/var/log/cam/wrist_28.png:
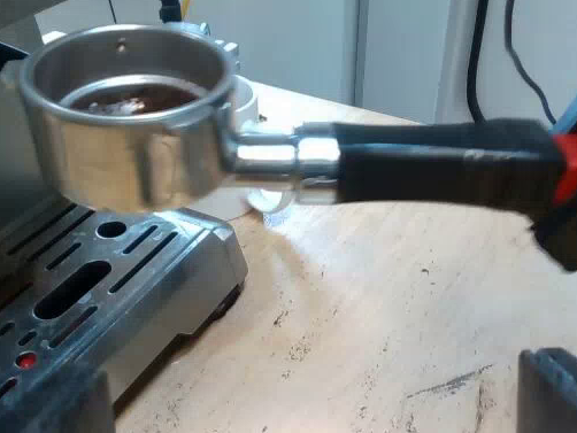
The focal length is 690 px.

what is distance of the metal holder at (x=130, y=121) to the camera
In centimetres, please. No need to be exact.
20
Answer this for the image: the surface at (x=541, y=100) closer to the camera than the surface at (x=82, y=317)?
no
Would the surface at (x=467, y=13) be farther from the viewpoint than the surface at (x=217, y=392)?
yes
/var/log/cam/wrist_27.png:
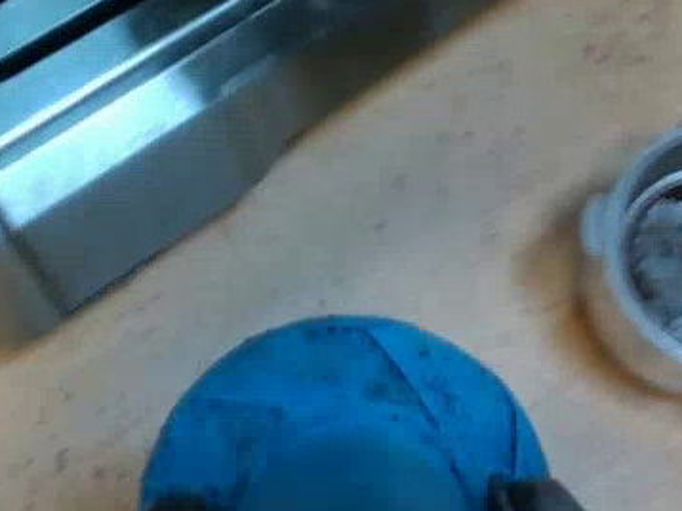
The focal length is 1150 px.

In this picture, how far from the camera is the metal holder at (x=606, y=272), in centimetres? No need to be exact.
26
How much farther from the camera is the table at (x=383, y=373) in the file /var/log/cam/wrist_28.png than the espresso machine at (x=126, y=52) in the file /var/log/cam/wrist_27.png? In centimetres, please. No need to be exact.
18
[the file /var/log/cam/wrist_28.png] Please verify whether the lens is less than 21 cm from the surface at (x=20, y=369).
no
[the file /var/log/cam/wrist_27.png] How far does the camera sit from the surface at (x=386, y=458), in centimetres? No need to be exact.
11
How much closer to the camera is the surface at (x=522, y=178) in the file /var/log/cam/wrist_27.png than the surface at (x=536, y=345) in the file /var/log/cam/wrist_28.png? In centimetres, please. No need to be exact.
14
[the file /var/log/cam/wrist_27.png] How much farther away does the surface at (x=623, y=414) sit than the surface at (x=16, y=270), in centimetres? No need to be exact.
4
